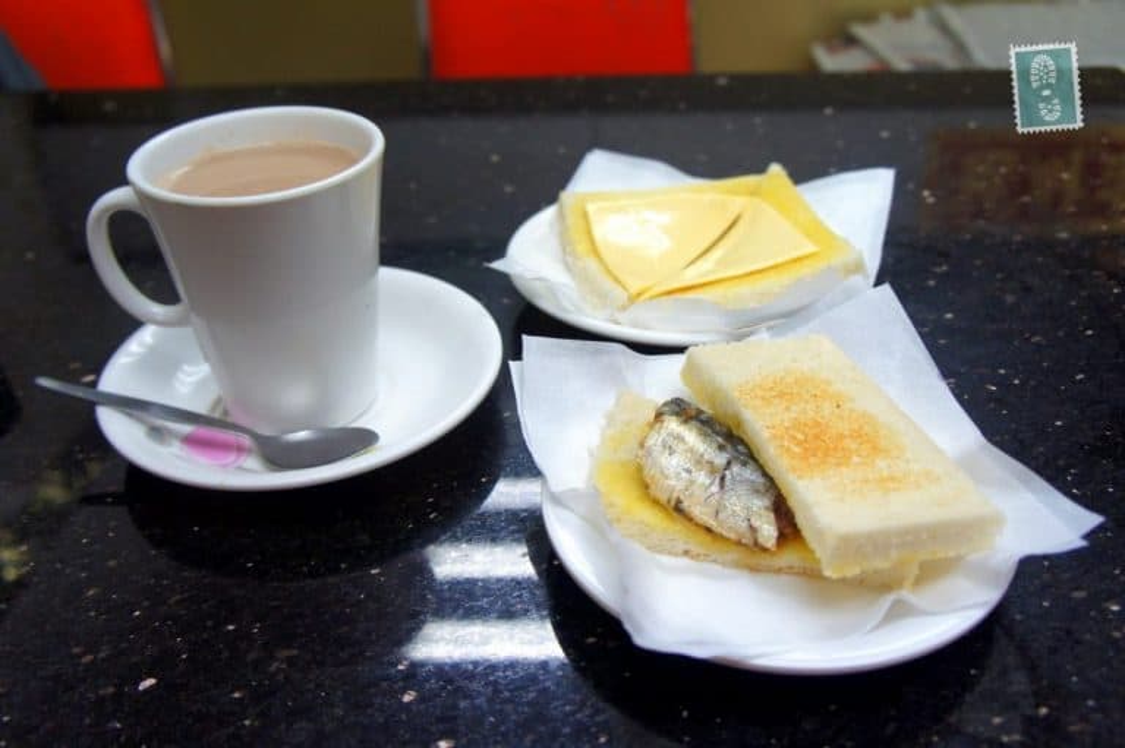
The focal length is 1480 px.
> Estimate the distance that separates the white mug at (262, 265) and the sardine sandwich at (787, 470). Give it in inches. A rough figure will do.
Somewhere around 8in.
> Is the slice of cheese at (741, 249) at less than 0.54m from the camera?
no
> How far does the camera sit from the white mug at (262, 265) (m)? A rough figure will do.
Roughly 0.57m from the viewpoint.
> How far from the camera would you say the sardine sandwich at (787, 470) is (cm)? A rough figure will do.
Approximately 52cm.
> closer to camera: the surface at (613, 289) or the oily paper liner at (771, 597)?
The nearer one is the oily paper liner at (771, 597).
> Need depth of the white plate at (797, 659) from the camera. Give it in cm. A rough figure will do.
The white plate at (797, 659) sits about 47cm away.
